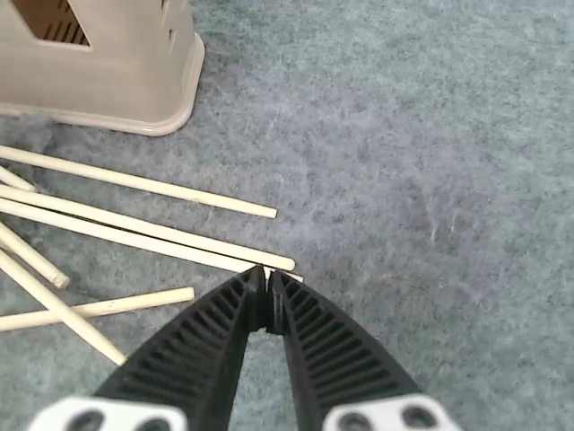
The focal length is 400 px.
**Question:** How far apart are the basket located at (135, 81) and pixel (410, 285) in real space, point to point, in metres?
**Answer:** Around 0.153 m

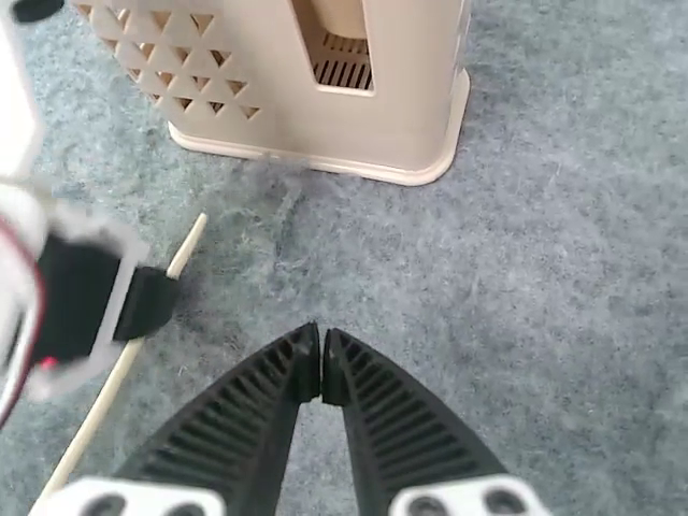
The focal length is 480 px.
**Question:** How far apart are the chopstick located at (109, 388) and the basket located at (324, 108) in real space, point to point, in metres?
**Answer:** Around 0.141 m

